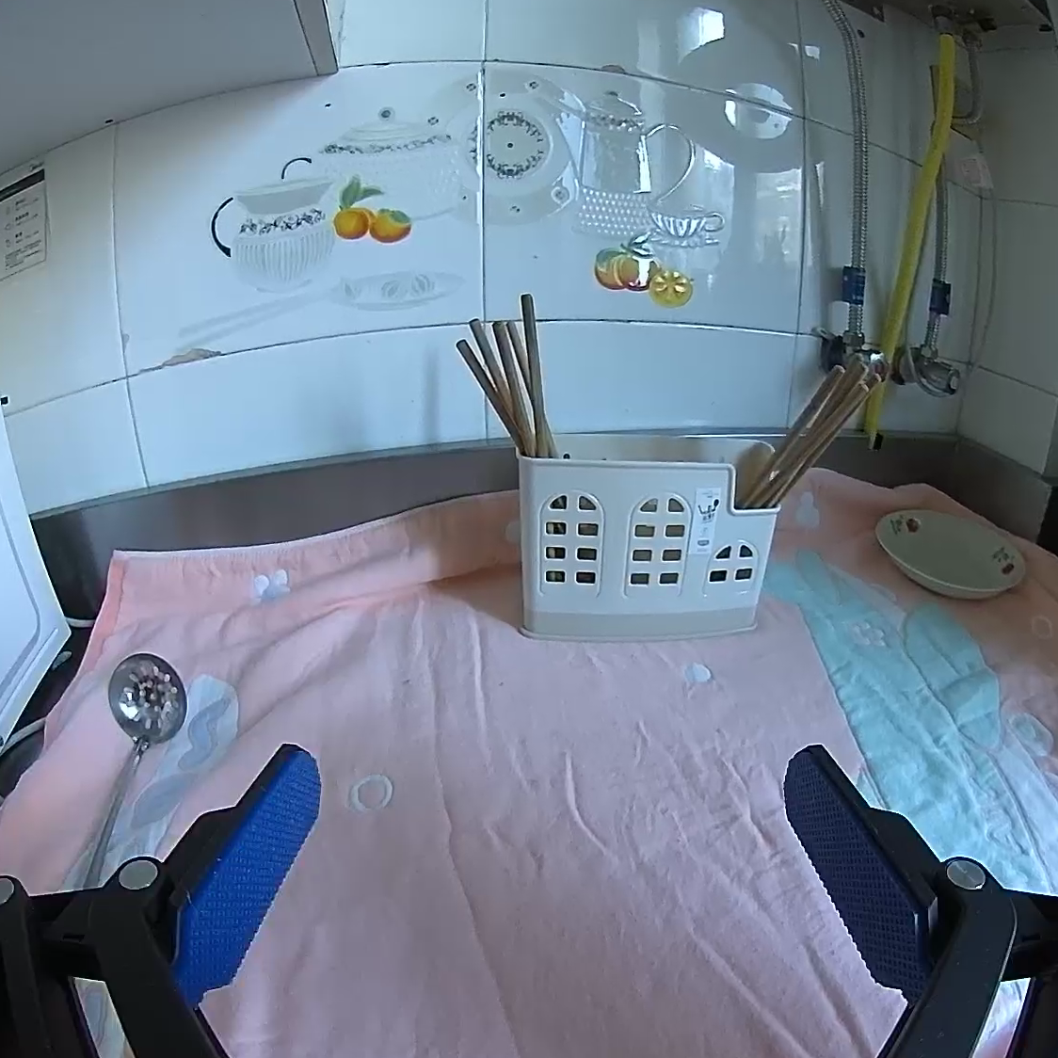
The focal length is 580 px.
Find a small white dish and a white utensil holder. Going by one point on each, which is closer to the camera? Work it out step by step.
Small white dish: at (951, 553), depth ~ 55.4 cm
White utensil holder: at (637, 545), depth ~ 40.7 cm
Comparison: 40.7 < 55.4
Answer: white utensil holder
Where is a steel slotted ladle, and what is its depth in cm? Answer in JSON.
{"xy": [146, 694], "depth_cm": 32.4}
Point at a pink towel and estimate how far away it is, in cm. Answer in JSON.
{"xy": [553, 893], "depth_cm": 25.7}
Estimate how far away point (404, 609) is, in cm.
47.3
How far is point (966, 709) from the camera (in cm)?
35.7
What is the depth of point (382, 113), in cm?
34.3
